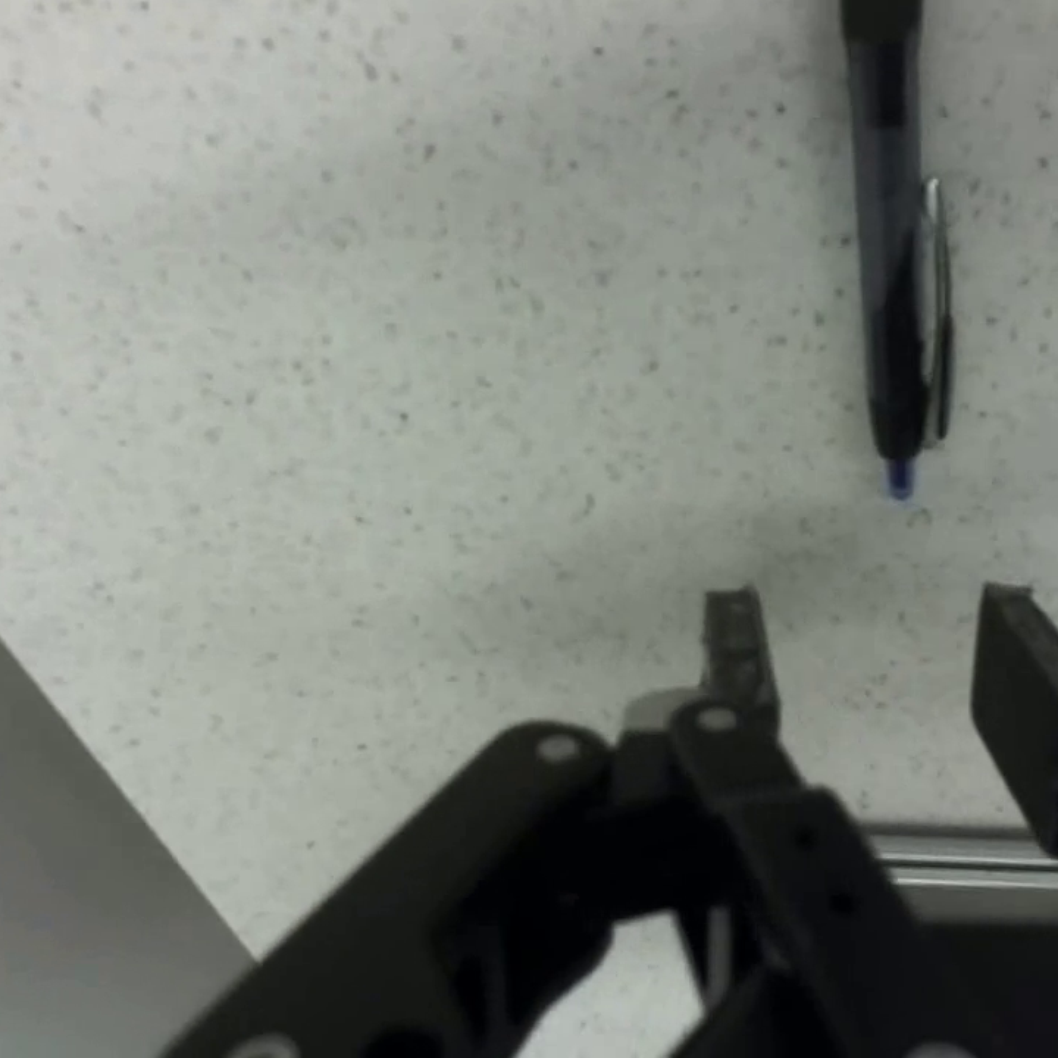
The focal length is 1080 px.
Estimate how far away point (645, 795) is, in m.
0.120
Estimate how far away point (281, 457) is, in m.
0.211
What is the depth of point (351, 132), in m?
0.175
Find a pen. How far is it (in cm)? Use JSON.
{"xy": [901, 203], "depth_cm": 17.1}
